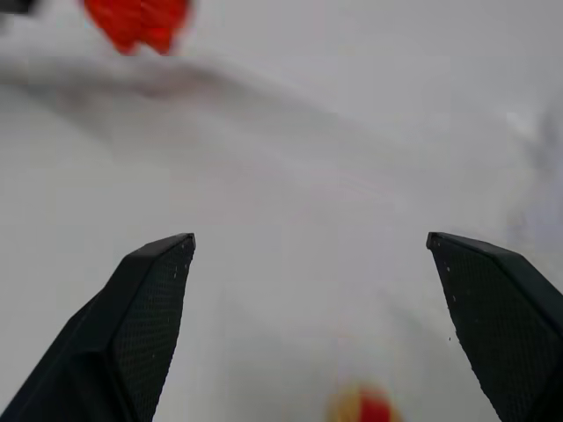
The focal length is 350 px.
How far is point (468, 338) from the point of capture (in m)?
0.082

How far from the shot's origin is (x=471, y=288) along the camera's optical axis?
0.270ft

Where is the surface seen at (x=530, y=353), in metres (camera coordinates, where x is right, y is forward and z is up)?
(0.046, 0.063, -0.026)

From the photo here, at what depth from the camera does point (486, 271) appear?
7.5 centimetres

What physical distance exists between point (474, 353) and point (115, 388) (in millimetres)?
76

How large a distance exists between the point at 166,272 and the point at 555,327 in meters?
0.076

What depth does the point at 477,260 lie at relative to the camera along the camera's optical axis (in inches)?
3.12

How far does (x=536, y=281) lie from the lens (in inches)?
2.67

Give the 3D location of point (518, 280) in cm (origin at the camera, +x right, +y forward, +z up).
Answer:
(4.8, 6.8, -1.4)

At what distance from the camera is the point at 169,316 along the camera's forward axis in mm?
82

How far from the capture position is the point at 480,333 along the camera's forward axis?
78 millimetres

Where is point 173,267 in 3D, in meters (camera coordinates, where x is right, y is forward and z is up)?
(-0.025, 0.086, -0.014)

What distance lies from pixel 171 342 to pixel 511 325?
7.4 centimetres

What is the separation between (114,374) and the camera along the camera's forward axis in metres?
0.059

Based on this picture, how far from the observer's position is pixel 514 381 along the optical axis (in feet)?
0.219
